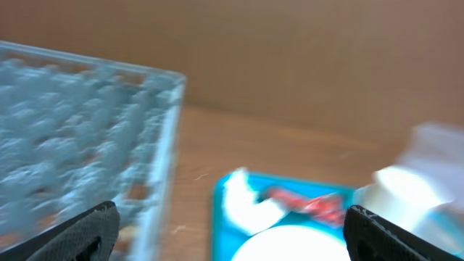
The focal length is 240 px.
Prompt: Tell me the distance from the viewpoint to the white cup at x=402, y=196. I need it in cm.
Response: approximately 30.2 cm

Prompt: Do we move right or left to line up with the white cup at x=402, y=196?
Response: right

